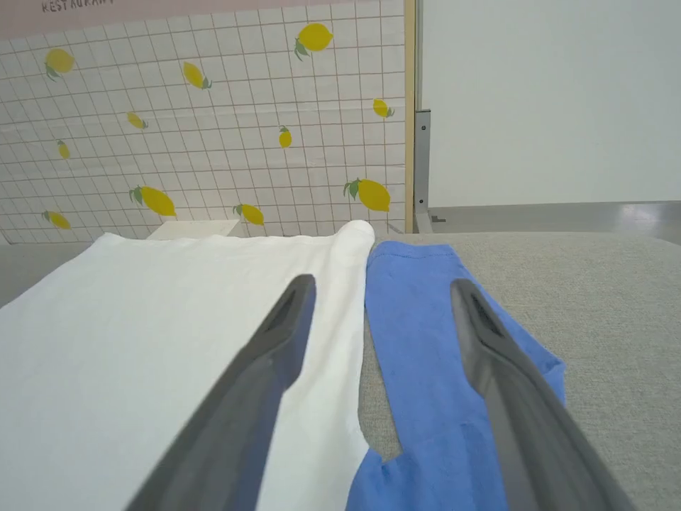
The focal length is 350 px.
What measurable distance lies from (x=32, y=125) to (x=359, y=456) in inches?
46.55

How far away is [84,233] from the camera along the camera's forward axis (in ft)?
3.642

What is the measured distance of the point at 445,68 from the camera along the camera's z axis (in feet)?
2.838

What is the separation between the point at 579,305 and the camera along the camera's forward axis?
0.886 feet

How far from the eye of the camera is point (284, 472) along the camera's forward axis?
189mm

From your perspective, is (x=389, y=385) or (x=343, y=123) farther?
(x=343, y=123)

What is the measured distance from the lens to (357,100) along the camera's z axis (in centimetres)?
78.9

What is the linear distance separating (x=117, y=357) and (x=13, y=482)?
0.092 meters

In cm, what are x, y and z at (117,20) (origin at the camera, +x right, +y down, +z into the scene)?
(-48.4, -50.9, 77.2)

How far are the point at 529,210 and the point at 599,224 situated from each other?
234 millimetres

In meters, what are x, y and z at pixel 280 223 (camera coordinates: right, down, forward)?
(-0.165, -0.089, 0.995)

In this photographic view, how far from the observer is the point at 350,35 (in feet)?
2.370

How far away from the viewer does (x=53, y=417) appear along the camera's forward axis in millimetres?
235

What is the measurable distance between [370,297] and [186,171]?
0.814 metres

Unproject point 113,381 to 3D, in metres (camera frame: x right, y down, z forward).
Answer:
(-0.159, 0.089, 0.255)

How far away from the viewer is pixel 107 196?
1026 millimetres

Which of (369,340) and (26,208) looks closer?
(369,340)

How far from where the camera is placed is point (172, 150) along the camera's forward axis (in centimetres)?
92.0

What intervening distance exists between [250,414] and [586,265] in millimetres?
361

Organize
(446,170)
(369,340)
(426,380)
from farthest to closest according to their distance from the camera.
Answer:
1. (446,170)
2. (369,340)
3. (426,380)

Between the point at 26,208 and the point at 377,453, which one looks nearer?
the point at 377,453

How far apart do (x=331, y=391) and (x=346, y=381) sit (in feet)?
0.038

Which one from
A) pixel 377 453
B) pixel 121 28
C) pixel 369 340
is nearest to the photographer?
pixel 377 453
